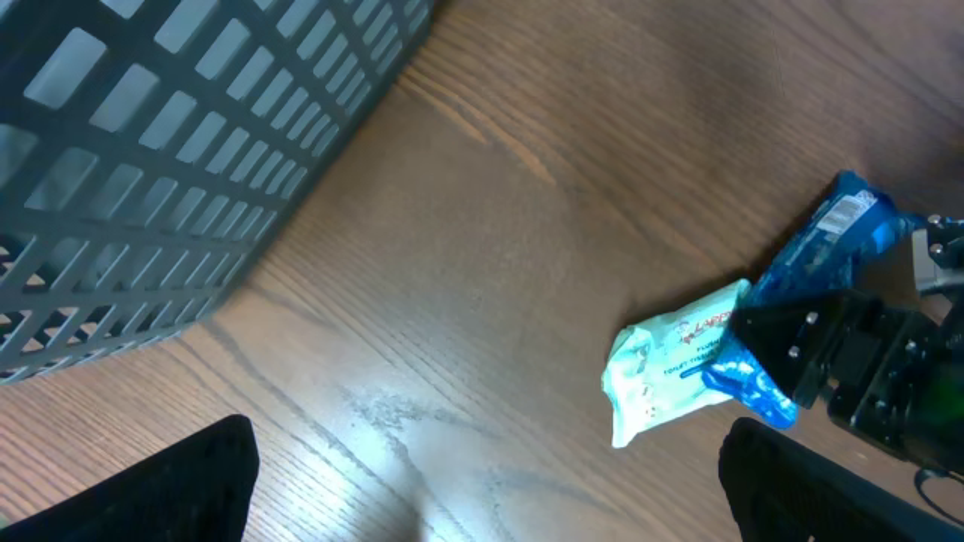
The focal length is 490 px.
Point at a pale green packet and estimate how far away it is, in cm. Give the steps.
Pixel: (654, 386)
Edges: (660, 315), (699, 406)
Apparent span = sqrt((699 - 660)^2 + (406 - 315)^2) = 99 px
Physical span: about 6.6 cm
Distance from the camera = focal length * physical span / apparent span = 490 * 6.6 / 99 = 32.7 cm
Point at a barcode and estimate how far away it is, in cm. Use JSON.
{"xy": [848, 210], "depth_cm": 32.7}
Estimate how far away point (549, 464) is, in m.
0.362
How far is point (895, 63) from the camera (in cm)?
36.3
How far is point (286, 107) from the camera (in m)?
0.258
